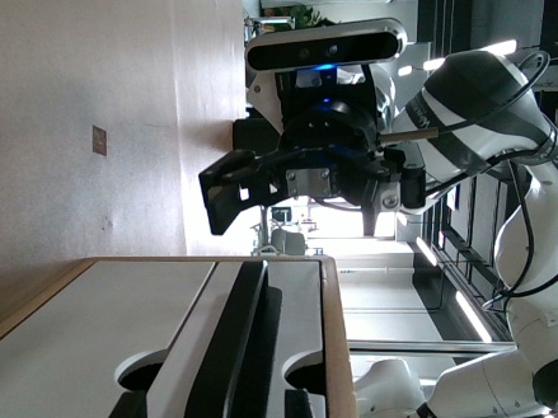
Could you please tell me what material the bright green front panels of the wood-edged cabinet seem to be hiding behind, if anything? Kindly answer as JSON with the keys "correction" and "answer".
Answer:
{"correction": "The cabinet's front panels are white, not bright green.", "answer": "They are not hidden behind any material, though black gripper fingers are in front of part of them."}
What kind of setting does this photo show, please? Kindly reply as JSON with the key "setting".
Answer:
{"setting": "an indoor room or workspace with a smooth floor and bright ceiling lights"}
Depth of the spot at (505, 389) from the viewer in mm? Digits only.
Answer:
692
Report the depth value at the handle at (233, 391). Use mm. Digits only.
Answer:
163
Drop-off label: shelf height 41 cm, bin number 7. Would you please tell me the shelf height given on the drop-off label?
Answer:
The shelf height on the label is 41 cm.
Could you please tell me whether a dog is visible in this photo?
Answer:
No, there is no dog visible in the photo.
